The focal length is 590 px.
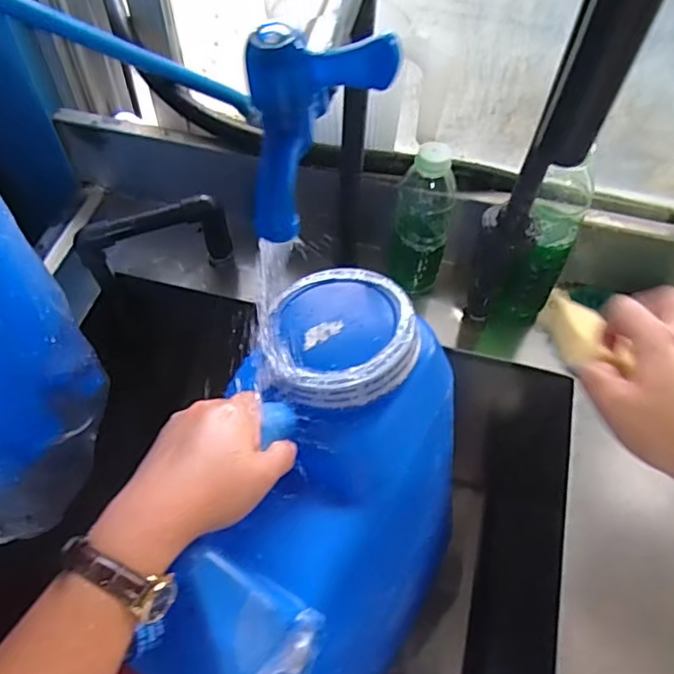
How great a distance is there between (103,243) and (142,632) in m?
0.39

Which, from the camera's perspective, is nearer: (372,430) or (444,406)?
(372,430)

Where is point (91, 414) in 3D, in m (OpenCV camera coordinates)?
(-0.227, 0.071, 0.548)

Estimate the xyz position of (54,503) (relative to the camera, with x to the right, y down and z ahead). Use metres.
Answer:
(-0.259, 0.152, 0.541)

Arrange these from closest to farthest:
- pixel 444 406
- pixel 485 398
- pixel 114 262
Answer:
1. pixel 444 406
2. pixel 114 262
3. pixel 485 398

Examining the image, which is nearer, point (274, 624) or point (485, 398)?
point (274, 624)

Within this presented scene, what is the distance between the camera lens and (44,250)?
2.225 ft

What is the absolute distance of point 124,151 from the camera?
67.4cm

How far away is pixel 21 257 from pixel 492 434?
2.209 feet

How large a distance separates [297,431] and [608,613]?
0.30m

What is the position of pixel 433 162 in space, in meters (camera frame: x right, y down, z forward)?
(0.089, -0.160, 0.543)

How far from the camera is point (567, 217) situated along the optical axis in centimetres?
56.0

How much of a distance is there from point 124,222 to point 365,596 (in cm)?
41.8

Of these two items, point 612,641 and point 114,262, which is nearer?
point 612,641

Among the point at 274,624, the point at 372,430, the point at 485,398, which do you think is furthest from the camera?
the point at 485,398

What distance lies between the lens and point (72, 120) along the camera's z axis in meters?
0.66

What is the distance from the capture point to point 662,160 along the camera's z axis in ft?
2.17

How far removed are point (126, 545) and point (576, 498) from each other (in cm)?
39.6

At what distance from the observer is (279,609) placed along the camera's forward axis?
1.228ft

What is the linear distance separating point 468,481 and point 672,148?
53.3cm

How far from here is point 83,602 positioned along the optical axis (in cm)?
29.4

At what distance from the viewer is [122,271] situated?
66.3 cm

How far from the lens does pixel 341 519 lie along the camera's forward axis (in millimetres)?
422
